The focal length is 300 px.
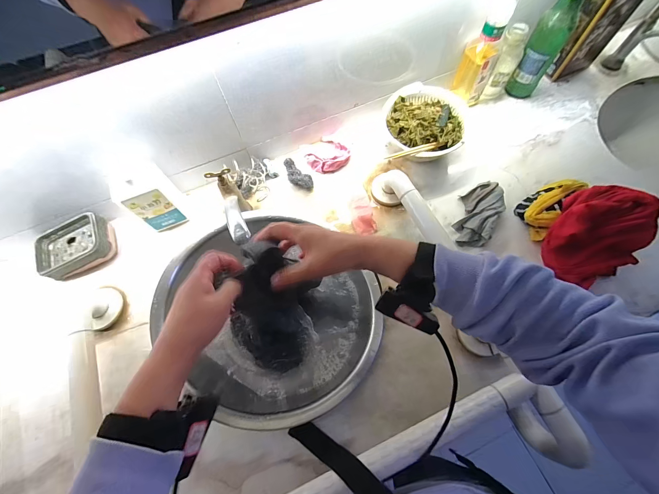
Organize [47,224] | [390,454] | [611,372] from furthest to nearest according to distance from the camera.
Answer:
1. [47,224]
2. [390,454]
3. [611,372]

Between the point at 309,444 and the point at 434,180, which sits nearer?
the point at 309,444

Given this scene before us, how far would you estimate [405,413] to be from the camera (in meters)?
0.464

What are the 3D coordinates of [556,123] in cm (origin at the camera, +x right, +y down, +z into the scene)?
(52.1, -28.3, 67.8)

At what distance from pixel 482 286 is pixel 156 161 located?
566mm

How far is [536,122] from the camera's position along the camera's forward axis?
0.687m

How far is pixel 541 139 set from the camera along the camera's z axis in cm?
66.1

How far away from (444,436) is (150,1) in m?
1.117

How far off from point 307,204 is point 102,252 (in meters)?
0.399

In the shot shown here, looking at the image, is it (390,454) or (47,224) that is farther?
(47,224)

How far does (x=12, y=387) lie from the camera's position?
1.651ft

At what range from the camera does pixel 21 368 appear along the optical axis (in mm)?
516

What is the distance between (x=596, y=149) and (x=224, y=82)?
74.8cm

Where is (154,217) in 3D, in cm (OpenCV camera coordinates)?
(-33.1, -5.5, 56.0)

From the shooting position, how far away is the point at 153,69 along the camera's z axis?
421 mm

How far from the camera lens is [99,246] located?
55.1 cm

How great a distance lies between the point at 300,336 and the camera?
0.544m

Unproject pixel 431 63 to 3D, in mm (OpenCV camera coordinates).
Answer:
(233, -419, 674)

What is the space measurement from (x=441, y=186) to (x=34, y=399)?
2.765 feet

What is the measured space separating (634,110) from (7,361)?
1.555m

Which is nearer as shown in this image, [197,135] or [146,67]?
[146,67]

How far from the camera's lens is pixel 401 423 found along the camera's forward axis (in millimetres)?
458

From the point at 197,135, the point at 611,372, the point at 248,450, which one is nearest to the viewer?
the point at 611,372
